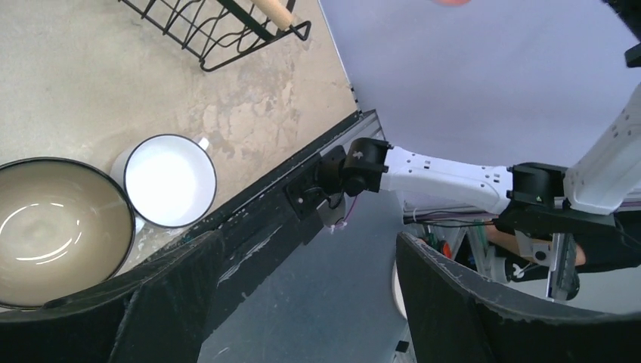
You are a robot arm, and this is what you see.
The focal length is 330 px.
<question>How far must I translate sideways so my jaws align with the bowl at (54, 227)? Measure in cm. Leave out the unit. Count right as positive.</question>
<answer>-26.0</answer>
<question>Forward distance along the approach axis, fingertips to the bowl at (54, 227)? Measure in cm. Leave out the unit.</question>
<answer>9.9</answer>
